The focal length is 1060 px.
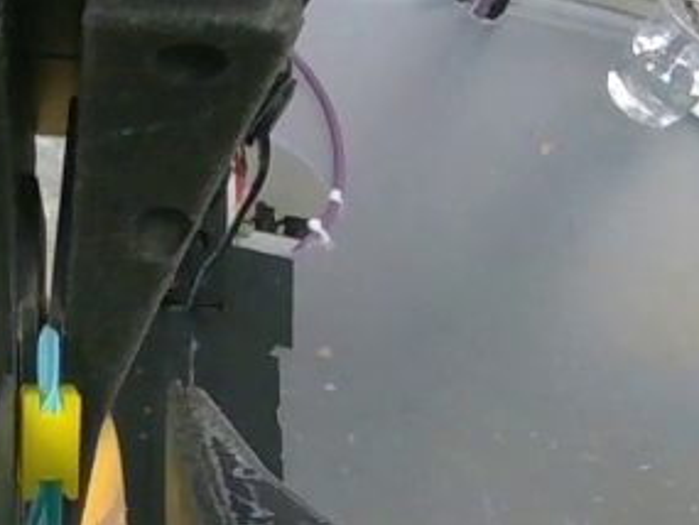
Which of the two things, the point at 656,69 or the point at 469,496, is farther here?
the point at 656,69

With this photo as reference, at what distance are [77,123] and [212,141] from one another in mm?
16

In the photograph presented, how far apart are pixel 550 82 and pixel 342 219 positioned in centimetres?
26.6

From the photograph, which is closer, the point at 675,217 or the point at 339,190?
the point at 339,190

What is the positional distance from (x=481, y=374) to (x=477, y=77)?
27.5 cm

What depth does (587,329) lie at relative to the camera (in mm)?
734

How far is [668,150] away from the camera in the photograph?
34.99 inches

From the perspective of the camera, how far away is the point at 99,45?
103 mm

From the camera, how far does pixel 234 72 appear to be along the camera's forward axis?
11.0 centimetres

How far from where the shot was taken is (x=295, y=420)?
1.957ft

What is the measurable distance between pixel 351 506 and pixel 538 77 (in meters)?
0.433

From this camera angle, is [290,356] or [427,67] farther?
[427,67]

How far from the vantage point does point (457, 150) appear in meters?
0.790

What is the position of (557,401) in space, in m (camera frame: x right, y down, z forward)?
(0.123, 0.085, 0.686)

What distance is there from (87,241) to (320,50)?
683 millimetres

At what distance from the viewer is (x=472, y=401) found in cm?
65.8

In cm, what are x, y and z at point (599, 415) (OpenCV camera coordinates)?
(14.9, 9.5, 69.3)

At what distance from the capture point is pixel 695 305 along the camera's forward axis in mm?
789

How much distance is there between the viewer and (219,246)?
634 mm

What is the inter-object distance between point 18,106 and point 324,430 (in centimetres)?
49.5

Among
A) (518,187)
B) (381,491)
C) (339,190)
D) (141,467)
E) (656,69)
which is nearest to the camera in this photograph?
(141,467)

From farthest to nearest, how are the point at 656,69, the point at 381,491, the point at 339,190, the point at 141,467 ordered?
the point at 656,69 > the point at 339,190 > the point at 381,491 > the point at 141,467

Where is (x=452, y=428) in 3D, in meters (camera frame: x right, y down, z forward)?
(0.057, 0.097, 0.640)
